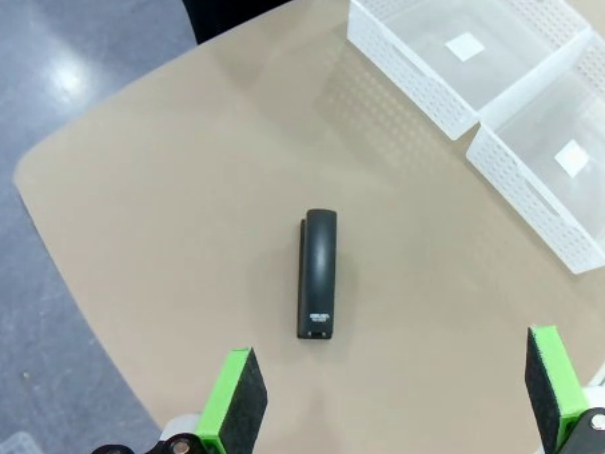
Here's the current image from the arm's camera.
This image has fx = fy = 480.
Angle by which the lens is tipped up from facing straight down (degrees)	21°
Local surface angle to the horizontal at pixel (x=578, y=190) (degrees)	1°
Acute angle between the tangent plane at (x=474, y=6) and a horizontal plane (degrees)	1°
